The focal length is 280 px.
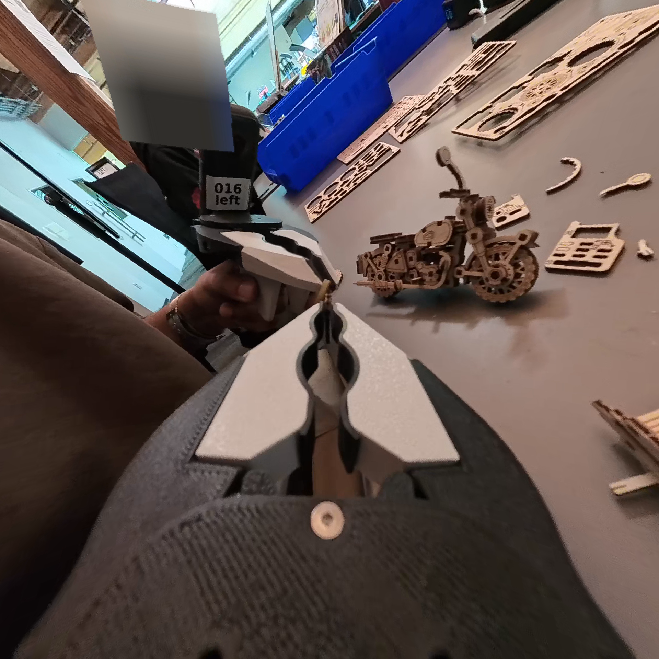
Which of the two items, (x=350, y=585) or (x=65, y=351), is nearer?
(x=350, y=585)

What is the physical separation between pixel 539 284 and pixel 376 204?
238 mm

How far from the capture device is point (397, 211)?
30.7 cm

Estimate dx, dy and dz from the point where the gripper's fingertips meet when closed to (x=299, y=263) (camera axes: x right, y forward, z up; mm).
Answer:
(-19, 20, 27)

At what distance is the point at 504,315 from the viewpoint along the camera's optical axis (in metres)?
0.164

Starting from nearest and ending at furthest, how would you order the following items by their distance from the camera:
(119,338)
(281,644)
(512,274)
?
1. (281,644)
2. (512,274)
3. (119,338)

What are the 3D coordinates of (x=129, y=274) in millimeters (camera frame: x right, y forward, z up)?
(-2860, 3962, 785)

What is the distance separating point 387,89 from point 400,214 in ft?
1.425

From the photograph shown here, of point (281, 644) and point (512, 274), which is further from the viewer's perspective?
point (512, 274)

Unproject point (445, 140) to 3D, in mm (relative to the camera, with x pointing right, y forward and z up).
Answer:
(142, 338, 231)

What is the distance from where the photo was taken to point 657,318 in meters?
0.121

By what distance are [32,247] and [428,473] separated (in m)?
0.372

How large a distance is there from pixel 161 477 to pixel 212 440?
0.47 inches

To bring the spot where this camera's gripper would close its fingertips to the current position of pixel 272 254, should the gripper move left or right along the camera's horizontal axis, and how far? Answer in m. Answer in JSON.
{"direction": "left", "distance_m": 0.037}

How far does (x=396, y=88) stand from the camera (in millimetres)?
623

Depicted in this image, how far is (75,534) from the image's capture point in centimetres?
15.2

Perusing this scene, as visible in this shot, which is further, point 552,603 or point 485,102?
point 485,102

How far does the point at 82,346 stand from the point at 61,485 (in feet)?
0.311

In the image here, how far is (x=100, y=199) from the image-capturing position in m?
4.528

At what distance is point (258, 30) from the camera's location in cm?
452.8

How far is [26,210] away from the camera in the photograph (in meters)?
3.206

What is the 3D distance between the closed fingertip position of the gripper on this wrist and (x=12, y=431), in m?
0.194

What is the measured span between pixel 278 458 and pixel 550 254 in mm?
196

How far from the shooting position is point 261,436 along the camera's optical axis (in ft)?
0.226

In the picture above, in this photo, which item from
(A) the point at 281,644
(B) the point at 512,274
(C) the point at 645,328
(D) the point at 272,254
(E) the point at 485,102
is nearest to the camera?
(A) the point at 281,644

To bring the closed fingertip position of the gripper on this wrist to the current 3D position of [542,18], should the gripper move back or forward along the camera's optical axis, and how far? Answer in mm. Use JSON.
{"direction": "forward", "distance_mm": 223}

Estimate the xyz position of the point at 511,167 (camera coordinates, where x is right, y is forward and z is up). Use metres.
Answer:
(0.156, 0.237, 0.139)
